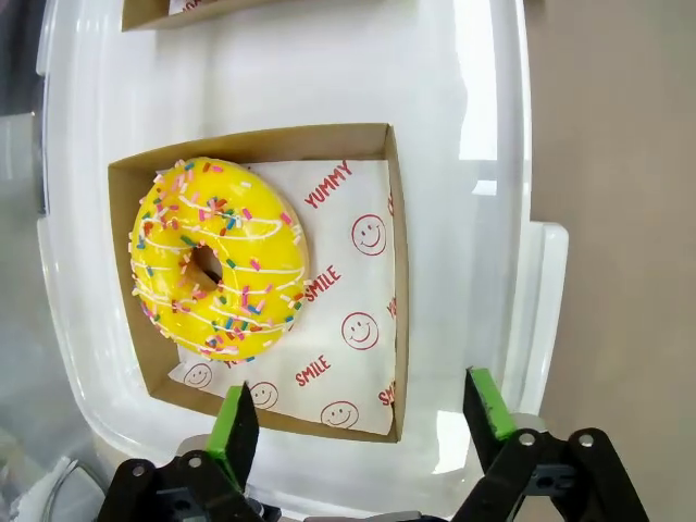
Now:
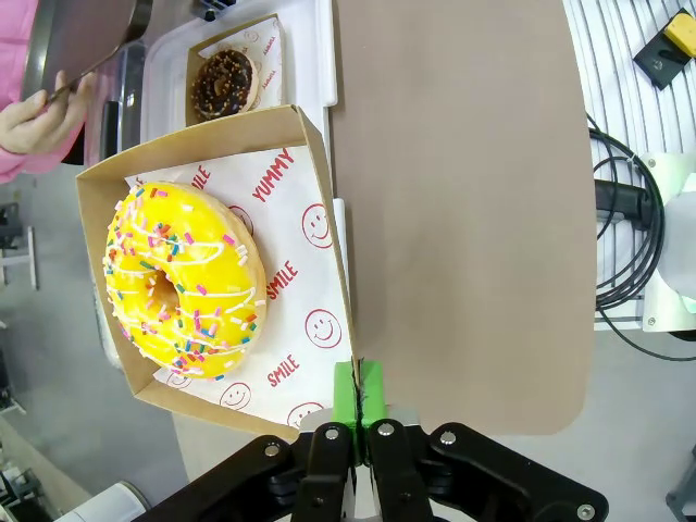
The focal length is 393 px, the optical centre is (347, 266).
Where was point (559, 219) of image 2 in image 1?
out of view
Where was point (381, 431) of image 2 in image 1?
on the gripper
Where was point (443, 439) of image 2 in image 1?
on the gripper
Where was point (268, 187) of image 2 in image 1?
moved
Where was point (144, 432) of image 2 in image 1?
hidden
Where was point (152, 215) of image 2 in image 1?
moved
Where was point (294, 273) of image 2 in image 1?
moved
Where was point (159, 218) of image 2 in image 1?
moved
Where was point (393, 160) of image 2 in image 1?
[653, 149]
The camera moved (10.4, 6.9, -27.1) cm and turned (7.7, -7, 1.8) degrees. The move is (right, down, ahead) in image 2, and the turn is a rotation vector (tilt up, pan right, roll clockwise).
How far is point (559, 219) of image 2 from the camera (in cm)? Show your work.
Match in image 1: out of view, so can't triangulate
Depth ≈ 33.9 cm
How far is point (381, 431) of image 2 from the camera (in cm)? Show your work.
Match in image 1: it moves with the camera, so can't triangulate
Depth ≈ 10.8 cm
